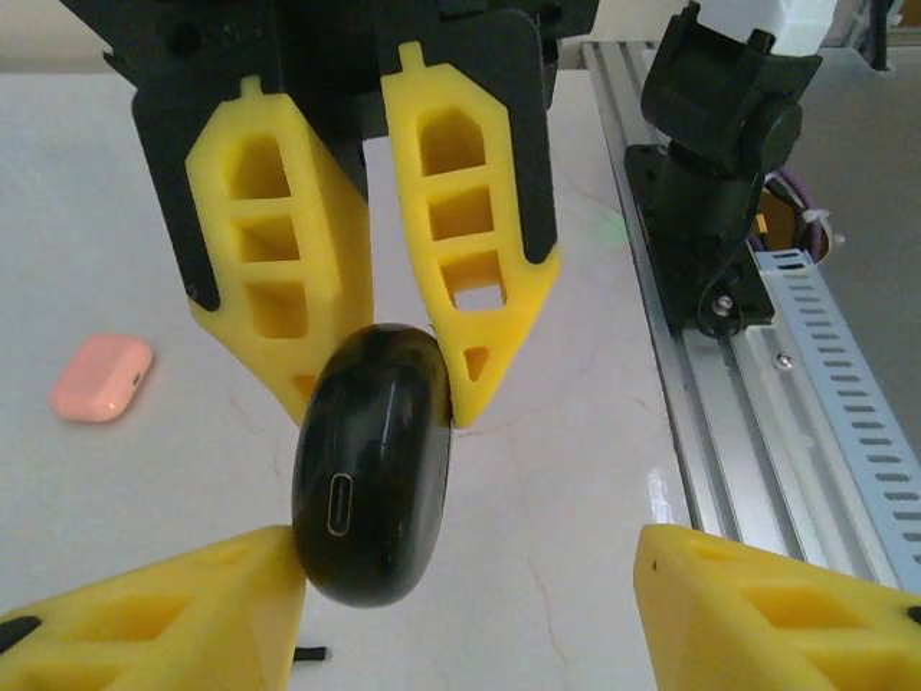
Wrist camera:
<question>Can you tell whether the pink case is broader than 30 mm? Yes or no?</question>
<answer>yes</answer>
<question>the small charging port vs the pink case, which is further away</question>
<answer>pink case</answer>
